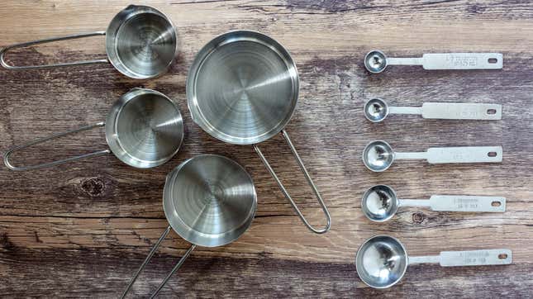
**The stainless steel measuring cup at (248, 97) is how far from the camera?**
47.8 centimeters

**Estimate the true distance between the stainless steel measuring cup at (248, 97) and the small measuring spoon at (397, 260).**
18.5 centimeters

**Between the spot at pixel (240, 226) and the measuring cup at (129, 131), what's the distance?**
12.1 centimeters

**quick q: the measuring cup at (129, 131) under 100 centimeters from the cam? Yes or no?**
yes

